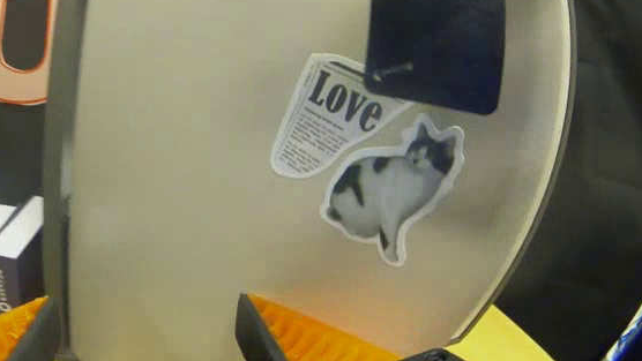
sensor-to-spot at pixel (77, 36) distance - 182 mm
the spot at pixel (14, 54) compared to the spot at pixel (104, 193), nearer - the spot at pixel (104, 193)
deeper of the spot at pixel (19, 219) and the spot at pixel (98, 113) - the spot at pixel (19, 219)
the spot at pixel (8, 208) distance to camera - 311 mm
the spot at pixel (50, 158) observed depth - 205 mm
